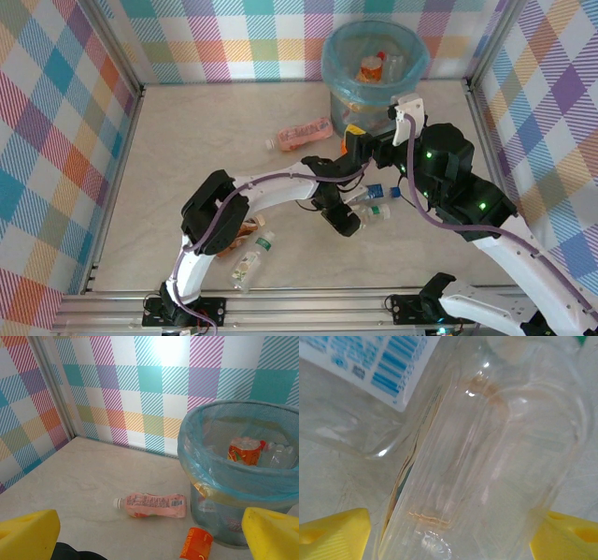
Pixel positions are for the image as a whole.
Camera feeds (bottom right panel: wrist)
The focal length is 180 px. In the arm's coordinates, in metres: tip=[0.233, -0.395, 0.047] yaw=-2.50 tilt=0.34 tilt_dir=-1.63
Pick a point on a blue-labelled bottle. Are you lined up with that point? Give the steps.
Blue-labelled bottle: pixel (378, 364)
Going straight down, the gripper lands at: (437, 495)
Gap right in the picture ≈ -0.025 m
Gap up in the picture ≈ 0.065 m
Picture right, in the arm's axes = (cos(yaw), sin(yaw)) = (cos(-2.50), sin(-2.50)) = (-0.801, -0.598)
Picture up, in the arm's axes = (-sin(yaw), cos(yaw)) = (0.598, -0.801)
Move = gap right · picture right + gap up · picture up = -0.025 · (-0.801, -0.598) + 0.065 · (0.598, -0.801) = (0.059, -0.037) m
Goal = tip + move = (0.233, -0.395) + (0.059, -0.037) = (0.292, -0.432) m
Length of the move = √(0.059² + (-0.037)²) = 0.070 m
Lined up (within 0.02 m)? 0.070 ≥ 0.02, so no
